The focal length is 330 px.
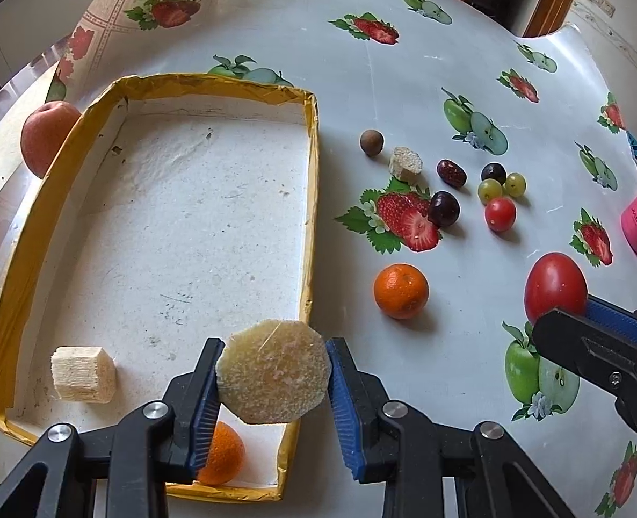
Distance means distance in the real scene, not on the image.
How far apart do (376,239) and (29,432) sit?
0.277 meters

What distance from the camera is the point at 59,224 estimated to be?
0.191 m

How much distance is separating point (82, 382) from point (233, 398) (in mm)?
113

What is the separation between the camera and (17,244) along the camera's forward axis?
5.82 inches

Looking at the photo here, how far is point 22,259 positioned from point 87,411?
109mm

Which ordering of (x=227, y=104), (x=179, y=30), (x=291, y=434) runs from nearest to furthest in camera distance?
(x=291, y=434), (x=227, y=104), (x=179, y=30)

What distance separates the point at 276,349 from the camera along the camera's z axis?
99 mm

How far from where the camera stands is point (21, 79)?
1.149 ft

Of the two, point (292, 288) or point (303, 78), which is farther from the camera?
point (303, 78)

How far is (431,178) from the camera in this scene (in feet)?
0.940

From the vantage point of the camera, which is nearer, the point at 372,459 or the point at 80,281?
the point at 372,459

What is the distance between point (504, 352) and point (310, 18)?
403 millimetres

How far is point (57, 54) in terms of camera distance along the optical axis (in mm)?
385

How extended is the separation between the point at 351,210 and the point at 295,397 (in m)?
0.181

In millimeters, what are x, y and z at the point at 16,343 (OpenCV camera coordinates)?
(-193, 56, 143)

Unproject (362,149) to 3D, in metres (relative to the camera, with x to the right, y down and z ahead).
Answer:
(0.040, -0.096, 0.281)

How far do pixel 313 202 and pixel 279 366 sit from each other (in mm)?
122

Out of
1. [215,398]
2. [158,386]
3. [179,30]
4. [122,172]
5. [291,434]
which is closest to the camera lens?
[215,398]

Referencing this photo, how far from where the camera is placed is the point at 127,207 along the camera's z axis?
0.735 ft

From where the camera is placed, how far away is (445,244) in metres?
0.256

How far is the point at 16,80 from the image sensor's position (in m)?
0.349

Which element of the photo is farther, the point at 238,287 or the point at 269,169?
the point at 269,169

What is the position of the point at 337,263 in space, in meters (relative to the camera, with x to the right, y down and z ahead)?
(0.013, 0.003, 0.233)
